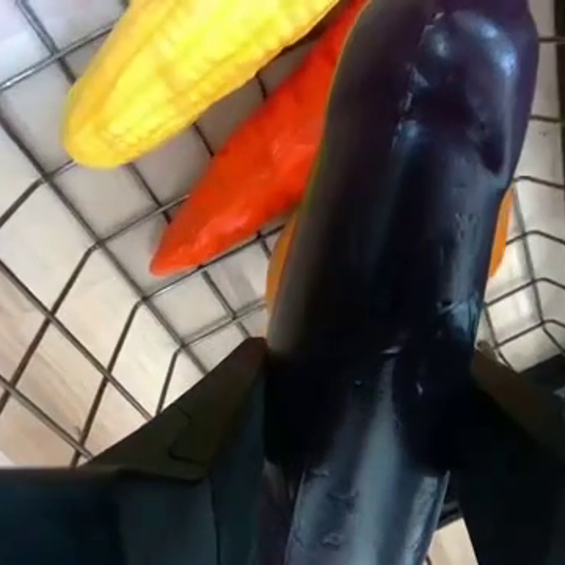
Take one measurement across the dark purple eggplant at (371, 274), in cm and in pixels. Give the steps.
Physical size ≈ 3.4 cm
Edge pixels: (288, 257), (482, 297)
Apparent size = √((482 - 288)² + (297 - 257)²) = 198 px
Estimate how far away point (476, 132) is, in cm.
7.8
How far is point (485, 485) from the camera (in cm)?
7.9
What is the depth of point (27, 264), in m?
0.183
